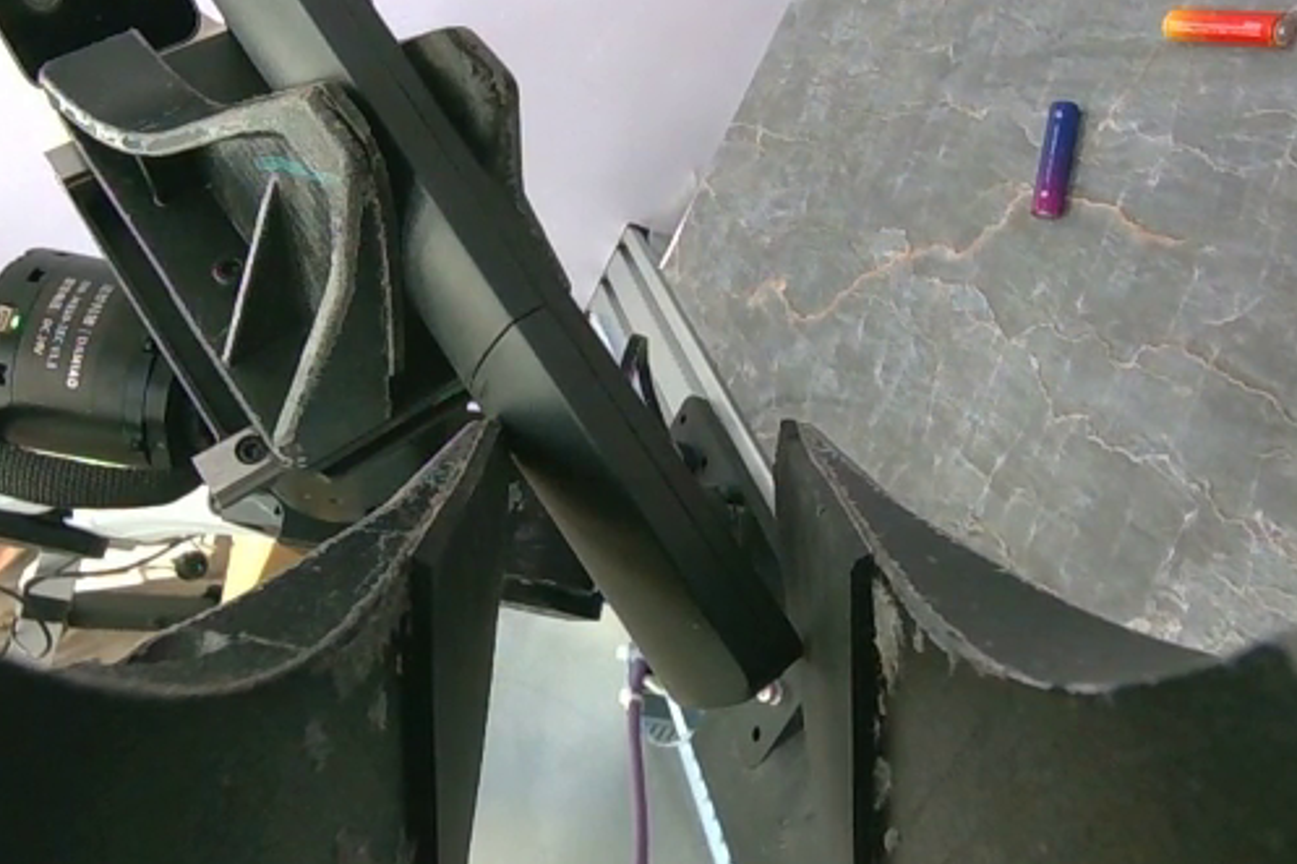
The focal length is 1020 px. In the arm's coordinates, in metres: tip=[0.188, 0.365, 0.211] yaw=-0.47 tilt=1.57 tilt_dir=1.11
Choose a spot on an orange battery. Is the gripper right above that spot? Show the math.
Orange battery: at (1253, 30)
Where the gripper would land: (640, 445)
Error right in the image ≈ 0.047 m
Error up in the image ≈ 0.180 m
Image right, in the arm's axes = (cos(yaw), sin(yaw)) = (cos(-0.47), sin(-0.47)) = (0.892, -0.453)
Image up, in the arm's axes = (-sin(yaw), cos(yaw)) = (0.453, 0.892)
Move = error right × image right + error up × image up = 0.047 × (0.892, -0.453) + 0.180 × (0.453, 0.892) = (0.123, 0.139) m
New position = tip + move = (0.188, 0.365) + (0.123, 0.139) = (0.311, 0.504) m
Length of the move = √(0.123² + 0.139²) = 0.186 m
Lined up (within 0.02 m)? 0.186 ≥ 0.02, so no
